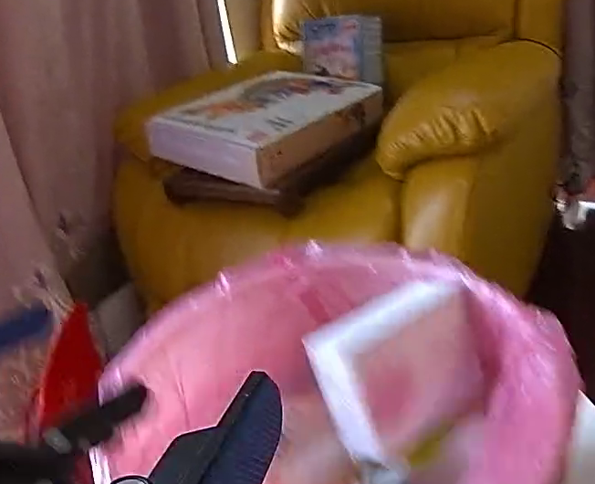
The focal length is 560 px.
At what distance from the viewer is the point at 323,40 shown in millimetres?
1239

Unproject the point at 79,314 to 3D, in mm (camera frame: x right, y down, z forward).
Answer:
(-402, 127, 967)

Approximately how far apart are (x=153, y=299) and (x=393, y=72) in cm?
74.9

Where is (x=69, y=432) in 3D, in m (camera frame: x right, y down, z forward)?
(-0.088, 0.068, 0.190)

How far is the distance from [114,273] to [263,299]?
1.153 meters

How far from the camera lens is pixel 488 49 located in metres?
1.034

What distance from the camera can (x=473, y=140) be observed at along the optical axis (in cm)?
78.1

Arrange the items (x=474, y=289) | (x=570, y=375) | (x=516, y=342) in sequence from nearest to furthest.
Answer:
(x=570, y=375) → (x=516, y=342) → (x=474, y=289)

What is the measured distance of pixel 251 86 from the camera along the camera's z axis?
1.191 meters

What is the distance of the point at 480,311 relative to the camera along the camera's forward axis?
11.70 inches

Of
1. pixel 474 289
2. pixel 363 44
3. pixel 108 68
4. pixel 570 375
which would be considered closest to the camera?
pixel 570 375

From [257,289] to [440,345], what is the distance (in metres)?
0.125

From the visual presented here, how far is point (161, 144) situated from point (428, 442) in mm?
869

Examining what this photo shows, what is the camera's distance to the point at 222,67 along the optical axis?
1533 millimetres

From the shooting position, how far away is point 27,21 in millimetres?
1063

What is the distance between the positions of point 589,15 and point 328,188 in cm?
91.9

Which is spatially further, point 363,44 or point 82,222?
point 82,222

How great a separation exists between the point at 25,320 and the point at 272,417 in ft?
0.763

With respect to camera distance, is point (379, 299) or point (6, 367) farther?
point (6, 367)

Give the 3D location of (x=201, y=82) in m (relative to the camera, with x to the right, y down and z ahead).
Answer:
(-0.241, -0.371, 1.298)

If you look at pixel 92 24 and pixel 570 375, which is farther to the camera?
pixel 92 24

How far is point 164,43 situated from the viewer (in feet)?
4.684

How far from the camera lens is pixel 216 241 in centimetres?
102.4
